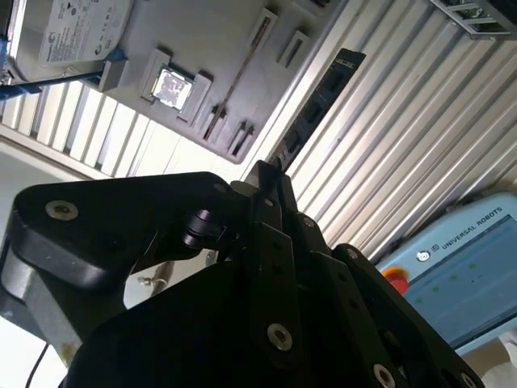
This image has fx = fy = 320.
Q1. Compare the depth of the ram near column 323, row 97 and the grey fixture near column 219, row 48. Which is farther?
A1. grey fixture

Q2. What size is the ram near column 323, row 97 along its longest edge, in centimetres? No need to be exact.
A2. 6

